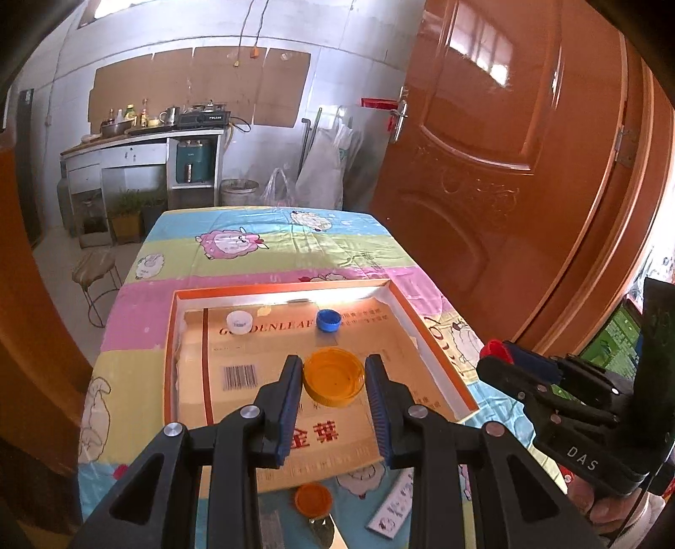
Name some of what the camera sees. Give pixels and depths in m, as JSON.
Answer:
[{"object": "tray", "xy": [400, 359], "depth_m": 0.302}]

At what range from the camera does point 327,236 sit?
51.9 cm

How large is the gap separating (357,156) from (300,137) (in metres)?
0.593

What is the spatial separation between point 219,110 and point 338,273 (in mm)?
1441

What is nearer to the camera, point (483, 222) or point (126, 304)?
point (126, 304)

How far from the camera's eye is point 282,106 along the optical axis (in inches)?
61.28

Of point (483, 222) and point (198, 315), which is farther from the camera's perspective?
point (483, 222)

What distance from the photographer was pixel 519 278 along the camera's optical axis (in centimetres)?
51.5

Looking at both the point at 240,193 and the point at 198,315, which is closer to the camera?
the point at 198,315

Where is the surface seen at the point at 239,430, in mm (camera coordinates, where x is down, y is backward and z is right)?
(39, -64, -28)

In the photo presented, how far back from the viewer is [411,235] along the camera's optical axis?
0.887 m

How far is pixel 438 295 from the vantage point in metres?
0.445

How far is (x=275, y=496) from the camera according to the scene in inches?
6.33

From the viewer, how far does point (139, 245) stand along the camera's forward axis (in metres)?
1.370

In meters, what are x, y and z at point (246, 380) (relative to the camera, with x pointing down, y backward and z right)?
(0.083, -0.232, -0.086)

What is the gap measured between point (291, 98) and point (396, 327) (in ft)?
6.520

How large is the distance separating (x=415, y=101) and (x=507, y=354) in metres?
0.980

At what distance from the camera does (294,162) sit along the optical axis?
6.067 feet
